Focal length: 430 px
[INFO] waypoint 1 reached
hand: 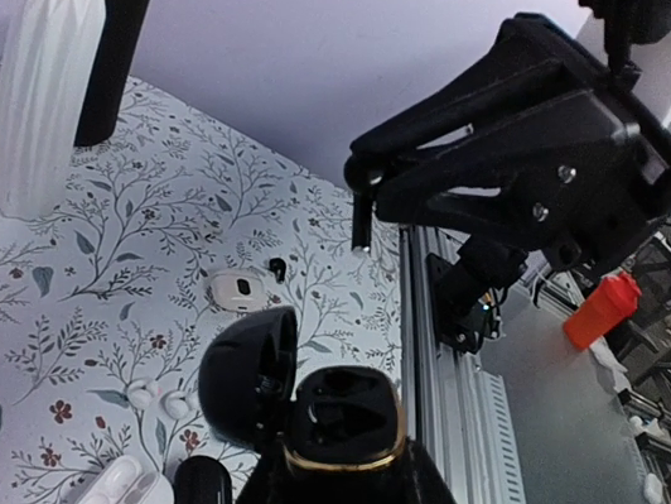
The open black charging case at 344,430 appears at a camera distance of 3.1 inches.
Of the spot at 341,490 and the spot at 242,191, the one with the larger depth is the spot at 242,191.
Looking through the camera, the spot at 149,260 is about 15.3 inches away.
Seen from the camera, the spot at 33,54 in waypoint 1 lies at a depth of 9.4 inches.
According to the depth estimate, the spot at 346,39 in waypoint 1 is 24.8 inches from the camera.
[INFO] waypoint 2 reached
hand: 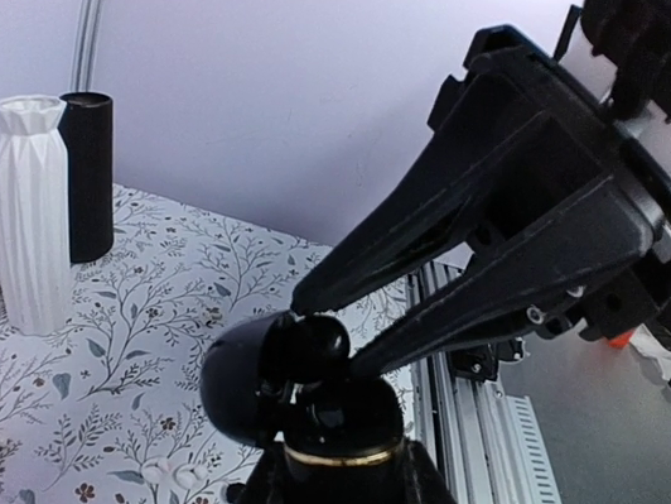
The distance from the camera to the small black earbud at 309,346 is 3.7 inches.
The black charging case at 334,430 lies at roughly 3.0 inches from the camera.
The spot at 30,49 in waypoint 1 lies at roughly 9.3 inches from the camera.
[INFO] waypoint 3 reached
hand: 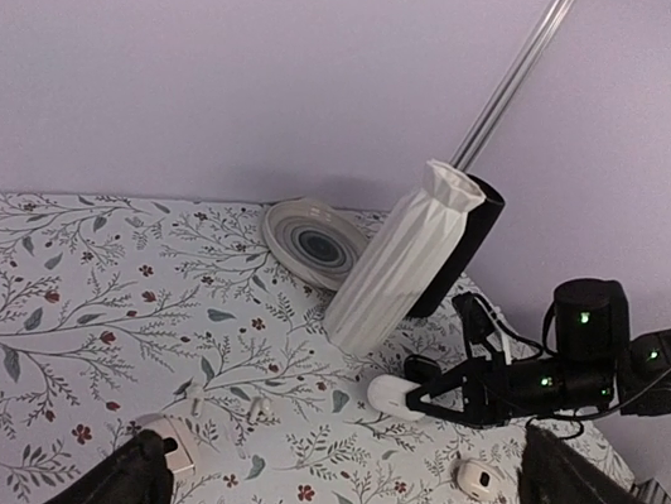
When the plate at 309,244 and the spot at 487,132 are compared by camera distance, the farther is the spot at 487,132.
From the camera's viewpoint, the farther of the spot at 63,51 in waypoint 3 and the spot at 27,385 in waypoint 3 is the spot at 63,51 in waypoint 3.
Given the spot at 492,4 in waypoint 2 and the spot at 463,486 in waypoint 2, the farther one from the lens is the spot at 492,4 in waypoint 2.
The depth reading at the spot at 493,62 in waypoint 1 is 5.1 inches.
